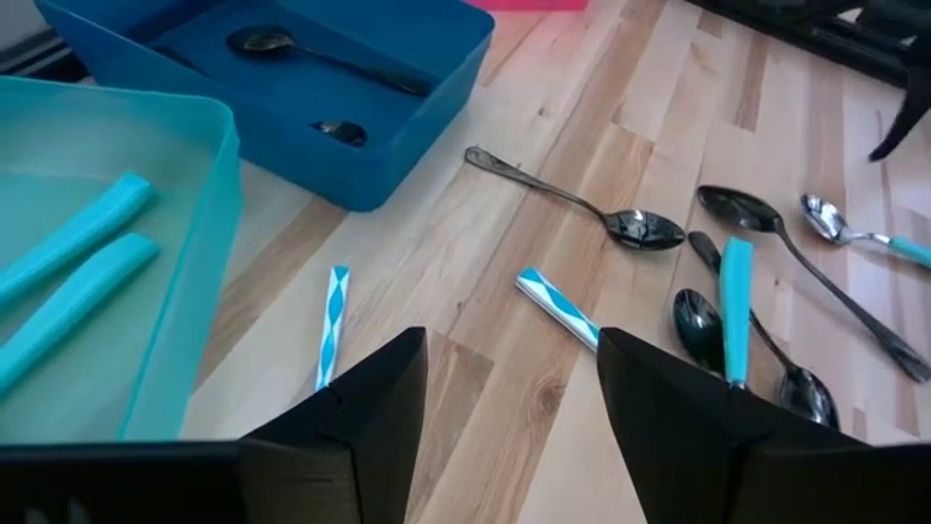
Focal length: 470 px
Measured only along the gripper's pointing direction, how far away from the fingertips is the teal handle at column 114, row 262, in cm? Digits only.
=> 14.2
Measured only along the gripper's pointing direction, how far away from the fingertips is the silver spoon at column 825, row 219, in cm? Digits only.
=> 28.0
how far is the teal handle at column 114, row 262 off the gripper centerline, left or right, in cm? Digits only. Count left as positive.
=> +20.4
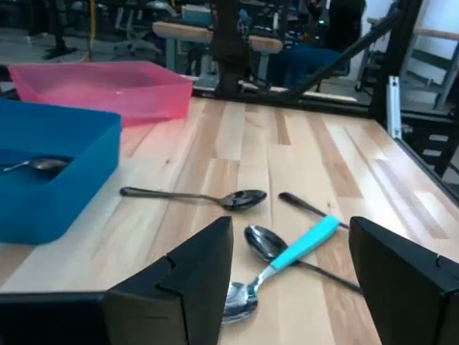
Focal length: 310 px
Measured only along the gripper's pointing direction, how far away from the fingertips is the black spoon at column 242, row 200, in cm? Digits only.
=> 23.4
Measured only along the gripper's pointing direction, how far away from the fingertips is the teal handle at column 320, row 232, in cm? Digits only.
=> 19.0
how far is the black spoon at column 242, row 200 off the gripper centerline, left or right, in cm? Digits only. Positive means left.
=> +3.5
